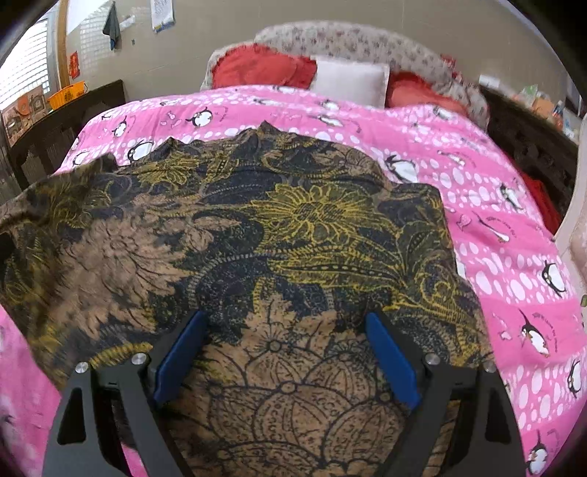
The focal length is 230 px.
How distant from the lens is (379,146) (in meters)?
0.23

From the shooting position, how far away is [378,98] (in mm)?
610

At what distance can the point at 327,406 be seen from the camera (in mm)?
85

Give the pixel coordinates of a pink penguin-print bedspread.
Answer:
(495, 235)

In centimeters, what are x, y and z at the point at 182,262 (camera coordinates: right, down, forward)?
(-6.6, 0.9, 13.4)

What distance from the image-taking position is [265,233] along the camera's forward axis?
0.497 ft

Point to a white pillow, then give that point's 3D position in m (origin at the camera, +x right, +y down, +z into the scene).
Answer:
(352, 81), at (0.232, -0.570, 0.581)

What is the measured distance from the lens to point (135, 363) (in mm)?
63

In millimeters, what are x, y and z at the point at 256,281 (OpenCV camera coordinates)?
(-16, 19, 128)

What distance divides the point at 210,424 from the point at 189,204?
15.8cm

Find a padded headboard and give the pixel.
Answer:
(352, 40)

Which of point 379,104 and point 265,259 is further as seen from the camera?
point 379,104

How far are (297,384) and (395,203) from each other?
0.502ft

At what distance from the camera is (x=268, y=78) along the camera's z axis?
1.962ft

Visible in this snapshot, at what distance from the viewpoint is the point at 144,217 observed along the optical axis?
15.9 centimetres

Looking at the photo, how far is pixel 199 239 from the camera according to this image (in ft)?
0.48

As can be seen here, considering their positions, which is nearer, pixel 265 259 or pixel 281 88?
pixel 265 259

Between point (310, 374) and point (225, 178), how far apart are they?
0.17 metres

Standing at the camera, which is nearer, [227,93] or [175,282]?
[175,282]

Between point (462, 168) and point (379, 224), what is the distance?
202 millimetres
